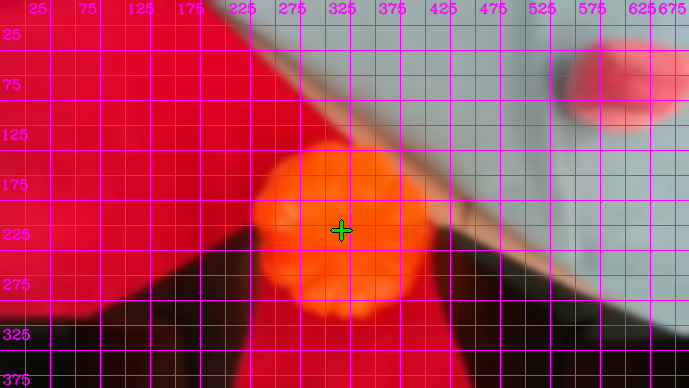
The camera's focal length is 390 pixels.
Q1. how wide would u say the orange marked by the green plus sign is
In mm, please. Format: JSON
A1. {"estimate_mm": 48}

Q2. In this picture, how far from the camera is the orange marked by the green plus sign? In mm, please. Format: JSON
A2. {"estimate_mm": 102}

